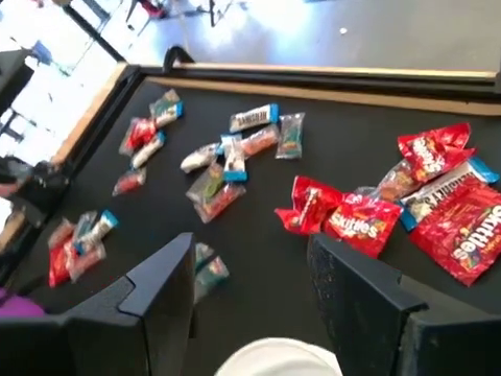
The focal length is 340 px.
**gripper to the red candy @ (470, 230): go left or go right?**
right

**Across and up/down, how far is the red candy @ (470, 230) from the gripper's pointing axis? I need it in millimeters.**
right 209mm and down 85mm

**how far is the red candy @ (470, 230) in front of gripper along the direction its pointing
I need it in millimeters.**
171mm

